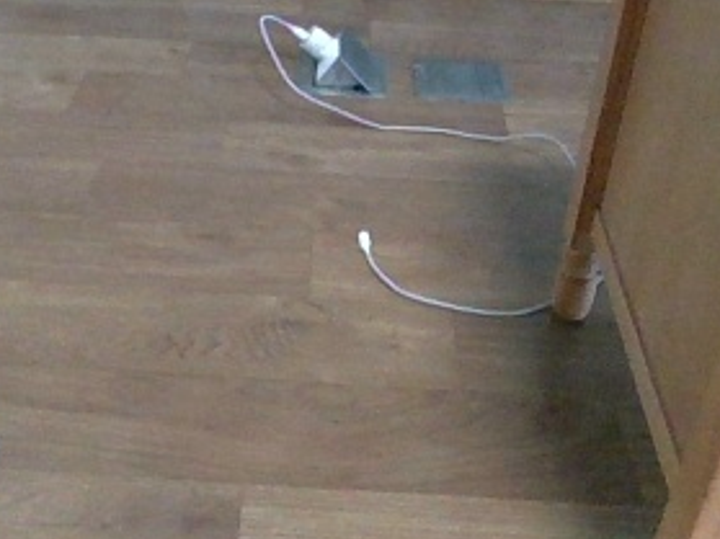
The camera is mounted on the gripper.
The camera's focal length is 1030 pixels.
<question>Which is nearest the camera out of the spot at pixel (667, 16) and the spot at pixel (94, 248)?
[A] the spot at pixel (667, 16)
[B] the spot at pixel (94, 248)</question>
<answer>[A]</answer>
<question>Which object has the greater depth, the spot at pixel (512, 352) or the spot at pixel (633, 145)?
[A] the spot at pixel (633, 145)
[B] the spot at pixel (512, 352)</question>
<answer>[B]</answer>
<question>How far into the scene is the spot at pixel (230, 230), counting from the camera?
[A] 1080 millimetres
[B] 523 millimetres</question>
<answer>[A]</answer>
